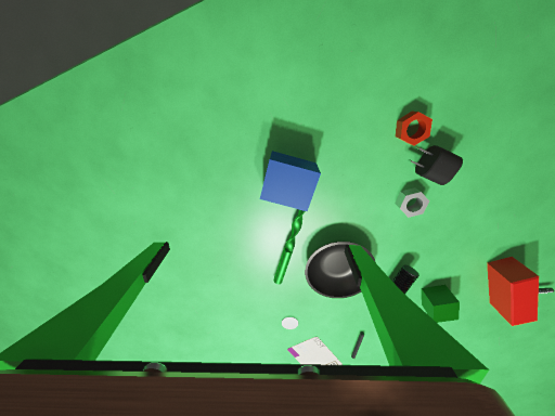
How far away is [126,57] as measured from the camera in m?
0.218

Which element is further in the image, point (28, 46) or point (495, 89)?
point (28, 46)

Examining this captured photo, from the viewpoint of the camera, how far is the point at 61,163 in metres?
0.262

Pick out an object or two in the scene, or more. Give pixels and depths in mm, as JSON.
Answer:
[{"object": "nut", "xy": [420, 132], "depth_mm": 230}, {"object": "bowl", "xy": [332, 271], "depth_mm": 304}, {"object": "block", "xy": [289, 181], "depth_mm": 223}, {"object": "charger", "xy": [438, 165], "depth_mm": 223}, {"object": "coin", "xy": [289, 322], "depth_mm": 347}]

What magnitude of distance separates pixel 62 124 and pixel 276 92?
0.216 m

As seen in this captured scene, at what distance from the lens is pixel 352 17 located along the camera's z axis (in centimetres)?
20.0

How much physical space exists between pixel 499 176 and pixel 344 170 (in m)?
0.157

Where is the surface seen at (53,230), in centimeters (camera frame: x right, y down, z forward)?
(-27.2, 2.7, 29.9)

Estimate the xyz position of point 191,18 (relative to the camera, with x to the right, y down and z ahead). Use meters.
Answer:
(-0.072, -0.158, 0.205)

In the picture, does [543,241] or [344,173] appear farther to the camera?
[543,241]

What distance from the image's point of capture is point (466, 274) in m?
0.304

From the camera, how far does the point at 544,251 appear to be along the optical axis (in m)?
0.286

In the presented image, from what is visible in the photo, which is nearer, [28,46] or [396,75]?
[396,75]

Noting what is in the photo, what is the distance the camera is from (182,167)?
0.259 metres

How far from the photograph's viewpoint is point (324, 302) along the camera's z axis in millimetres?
332

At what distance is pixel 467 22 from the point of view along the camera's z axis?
0.653 ft

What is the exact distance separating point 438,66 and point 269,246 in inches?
9.48

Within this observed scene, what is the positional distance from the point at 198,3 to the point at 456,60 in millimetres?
221
